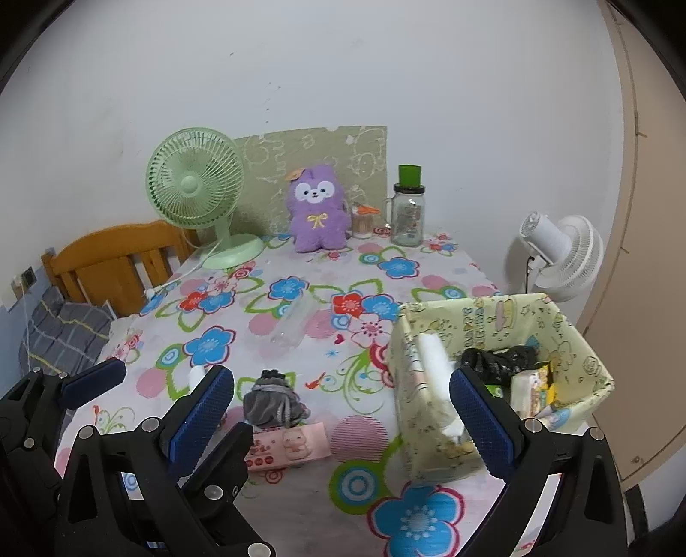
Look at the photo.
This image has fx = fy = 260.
As for the spot at pixel (273, 203) and the pink tissue pack at (291, 443), the farther away is the spot at pixel (273, 203).
The spot at pixel (193, 313) sits 42 centimeters from the camera.
The yellow patterned fabric box at (471, 317) appears at a camera distance of 26 centimeters.
Of the spot at pixel (180, 142) and the purple plush at (317, 210), the one farther from the camera is the purple plush at (317, 210).
The camera is separated from the spot at pixel (554, 294) by 58 centimeters.
The z-distance from the camera to the spot at pixel (403, 199) is 55 centimeters.
